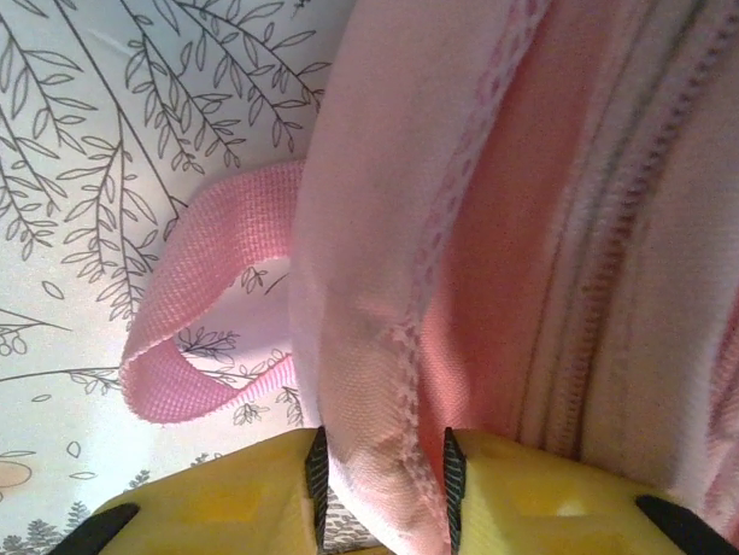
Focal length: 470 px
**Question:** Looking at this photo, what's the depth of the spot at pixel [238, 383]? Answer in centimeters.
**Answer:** About 14.3 centimeters

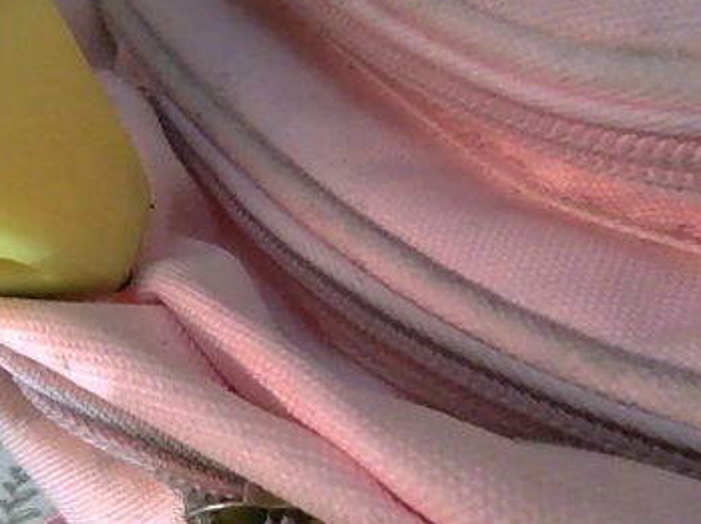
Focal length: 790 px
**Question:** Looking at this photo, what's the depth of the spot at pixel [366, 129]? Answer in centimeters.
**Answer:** About 11.3 centimeters

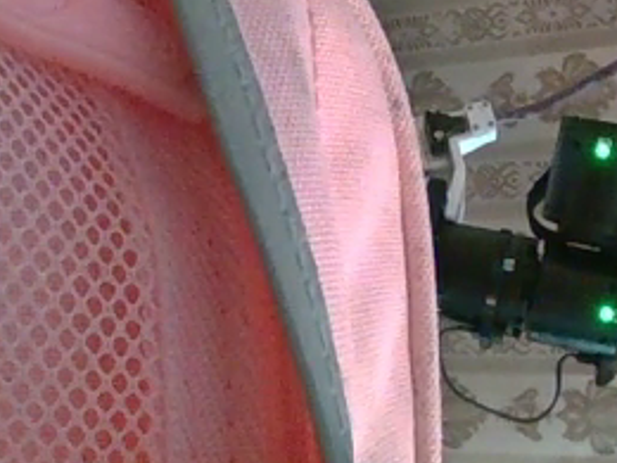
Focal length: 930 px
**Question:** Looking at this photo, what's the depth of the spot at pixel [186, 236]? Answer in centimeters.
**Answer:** About 11.8 centimeters

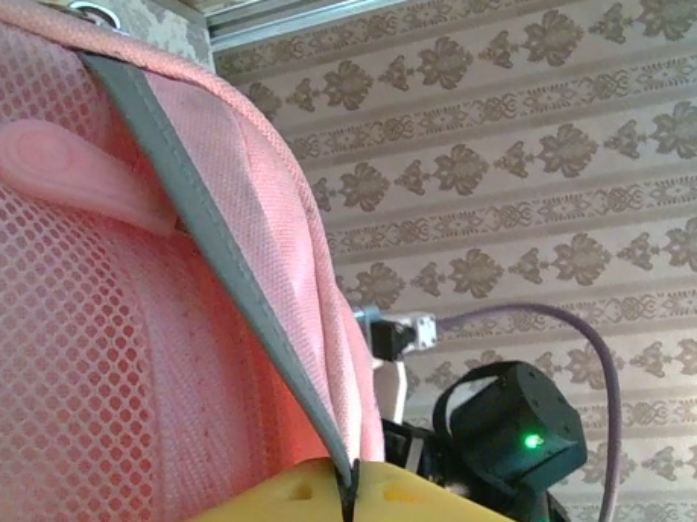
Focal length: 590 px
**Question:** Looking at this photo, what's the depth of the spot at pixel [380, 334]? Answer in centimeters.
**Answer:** About 34.4 centimeters

